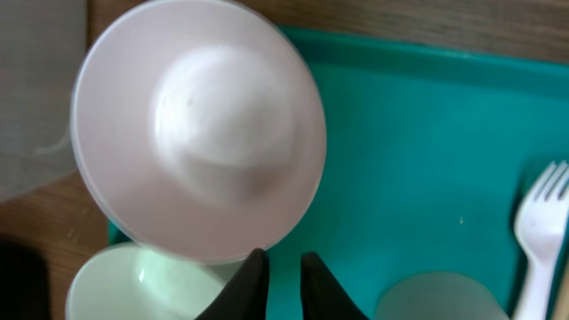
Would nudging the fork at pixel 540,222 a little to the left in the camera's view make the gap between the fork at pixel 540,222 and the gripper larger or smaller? smaller
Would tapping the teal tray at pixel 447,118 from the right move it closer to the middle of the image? yes
